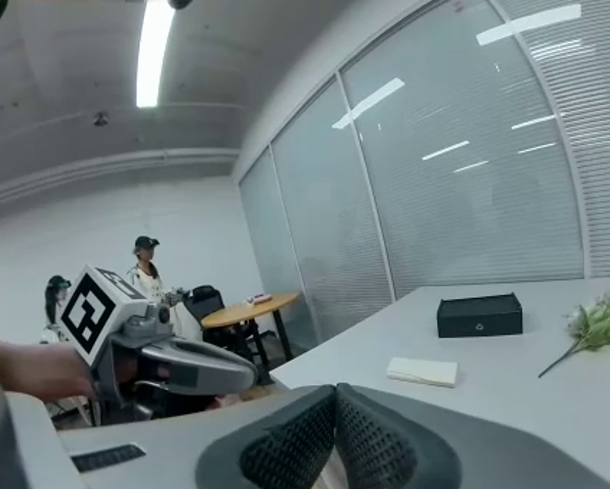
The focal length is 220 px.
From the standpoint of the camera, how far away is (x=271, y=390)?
1689mm

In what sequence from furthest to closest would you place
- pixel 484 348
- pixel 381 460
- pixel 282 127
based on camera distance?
pixel 282 127 > pixel 484 348 > pixel 381 460

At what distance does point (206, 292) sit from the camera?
248.8 centimetres

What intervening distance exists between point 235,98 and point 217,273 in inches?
97.17

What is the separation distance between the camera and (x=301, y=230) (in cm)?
214.7

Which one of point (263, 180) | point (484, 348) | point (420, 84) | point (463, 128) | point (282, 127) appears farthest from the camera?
point (263, 180)

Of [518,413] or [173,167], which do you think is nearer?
[518,413]

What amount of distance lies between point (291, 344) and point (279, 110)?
2743 mm

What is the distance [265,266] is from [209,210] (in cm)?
113.4

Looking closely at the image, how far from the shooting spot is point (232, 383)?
0.536 feet

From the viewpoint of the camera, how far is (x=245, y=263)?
310.2 centimetres

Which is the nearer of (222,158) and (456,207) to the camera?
(456,207)

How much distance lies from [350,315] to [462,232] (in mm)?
1145

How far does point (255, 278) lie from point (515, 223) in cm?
297.3

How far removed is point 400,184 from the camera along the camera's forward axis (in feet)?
4.134

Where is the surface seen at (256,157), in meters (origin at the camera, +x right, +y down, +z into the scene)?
(-0.592, -1.059, 2.620)

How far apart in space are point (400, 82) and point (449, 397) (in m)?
1.580

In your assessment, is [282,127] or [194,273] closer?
[282,127]

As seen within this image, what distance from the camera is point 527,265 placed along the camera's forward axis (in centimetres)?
72.4

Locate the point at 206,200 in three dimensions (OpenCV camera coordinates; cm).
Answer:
(-139.3, -63.6, 303.0)

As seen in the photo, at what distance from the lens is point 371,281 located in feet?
5.049

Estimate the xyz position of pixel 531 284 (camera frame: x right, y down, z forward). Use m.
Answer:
(1.016, 0.144, 0.670)

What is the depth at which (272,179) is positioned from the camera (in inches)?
95.82
